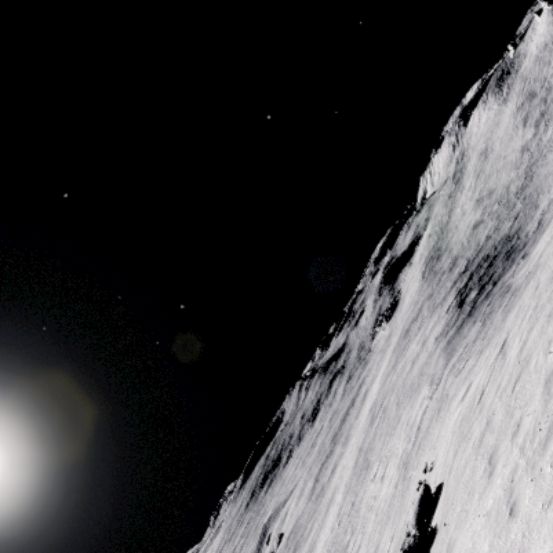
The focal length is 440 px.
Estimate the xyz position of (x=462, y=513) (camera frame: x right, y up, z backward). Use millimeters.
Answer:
(3909, -5046, -9129)

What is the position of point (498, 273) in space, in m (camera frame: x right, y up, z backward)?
(15.80, -0.08, -32.88)

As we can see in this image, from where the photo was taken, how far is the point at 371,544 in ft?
82.3

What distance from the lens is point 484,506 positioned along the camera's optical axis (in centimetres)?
799

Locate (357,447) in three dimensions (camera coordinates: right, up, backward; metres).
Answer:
(9.40, -20.13, -50.22)

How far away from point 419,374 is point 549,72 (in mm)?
63691

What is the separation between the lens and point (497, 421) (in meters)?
10.4

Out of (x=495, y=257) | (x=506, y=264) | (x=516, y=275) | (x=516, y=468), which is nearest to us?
(x=516, y=468)

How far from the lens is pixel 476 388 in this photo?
15866 millimetres

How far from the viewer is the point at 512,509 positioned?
6.58 m

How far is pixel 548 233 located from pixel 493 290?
608cm

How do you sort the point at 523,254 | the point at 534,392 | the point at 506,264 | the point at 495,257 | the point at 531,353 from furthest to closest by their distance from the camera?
the point at 495,257
the point at 506,264
the point at 523,254
the point at 531,353
the point at 534,392

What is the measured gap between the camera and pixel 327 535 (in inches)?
1656

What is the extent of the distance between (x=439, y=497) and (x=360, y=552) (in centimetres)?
1766

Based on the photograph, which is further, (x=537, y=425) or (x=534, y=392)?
(x=534, y=392)

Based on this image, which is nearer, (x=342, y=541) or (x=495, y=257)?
(x=342, y=541)

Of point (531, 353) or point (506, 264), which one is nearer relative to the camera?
point (531, 353)

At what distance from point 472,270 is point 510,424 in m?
40.8

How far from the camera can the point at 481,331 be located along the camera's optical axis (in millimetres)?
23742

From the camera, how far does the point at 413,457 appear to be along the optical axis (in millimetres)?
23592

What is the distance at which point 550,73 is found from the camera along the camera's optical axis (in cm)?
7334

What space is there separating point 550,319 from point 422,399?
1979 cm

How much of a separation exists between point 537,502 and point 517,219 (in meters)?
42.6
